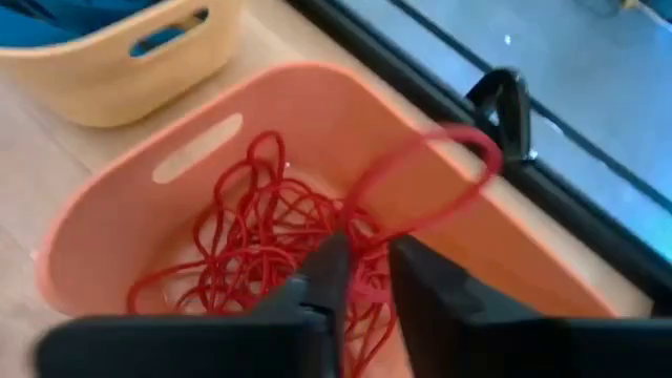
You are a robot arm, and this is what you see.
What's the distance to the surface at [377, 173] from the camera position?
19.3 centimetres.
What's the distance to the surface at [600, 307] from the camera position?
14.7 centimetres.
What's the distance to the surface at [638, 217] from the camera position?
150.7 centimetres.
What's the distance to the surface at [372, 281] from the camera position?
19.3 centimetres.
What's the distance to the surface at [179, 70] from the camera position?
19.6 centimetres.
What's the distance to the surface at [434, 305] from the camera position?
7.0 centimetres.
